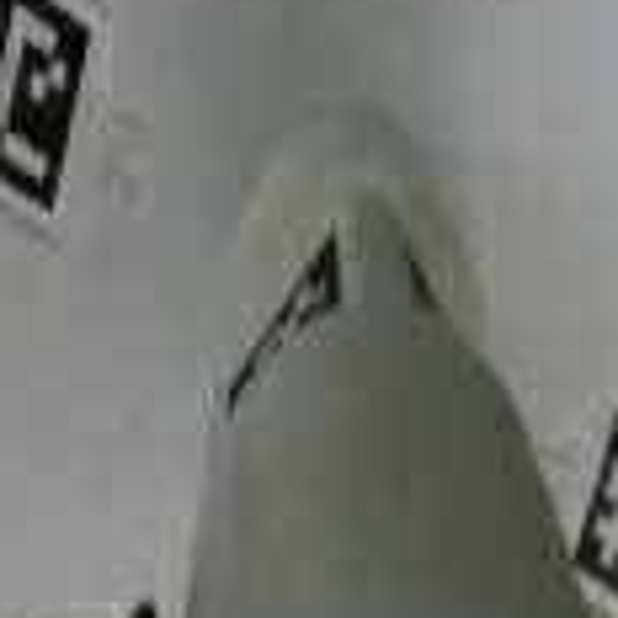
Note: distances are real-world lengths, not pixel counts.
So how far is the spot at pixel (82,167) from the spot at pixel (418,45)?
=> 6.3 centimetres
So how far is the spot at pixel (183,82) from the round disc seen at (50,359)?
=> 3.9 centimetres
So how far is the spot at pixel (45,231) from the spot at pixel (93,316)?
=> 1.2 centimetres
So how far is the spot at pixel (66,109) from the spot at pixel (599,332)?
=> 10.3 centimetres
